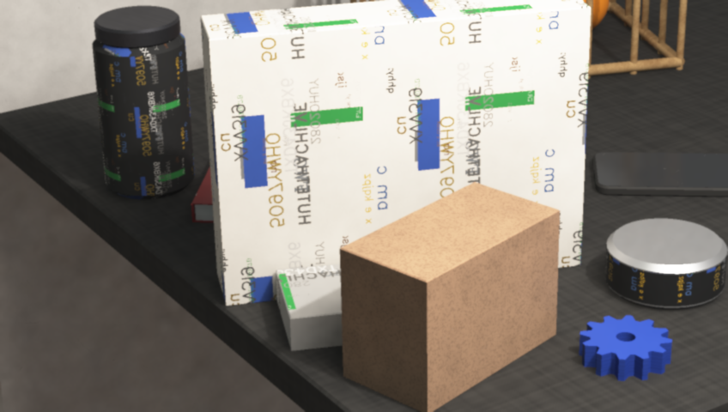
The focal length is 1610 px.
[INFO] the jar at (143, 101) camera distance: 1.28 metres
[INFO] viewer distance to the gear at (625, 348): 1.05 metres
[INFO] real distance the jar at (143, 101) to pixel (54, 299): 0.44 metres
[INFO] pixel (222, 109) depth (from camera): 1.09 metres
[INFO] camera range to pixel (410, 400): 1.01 metres
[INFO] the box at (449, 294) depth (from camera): 0.99 metres
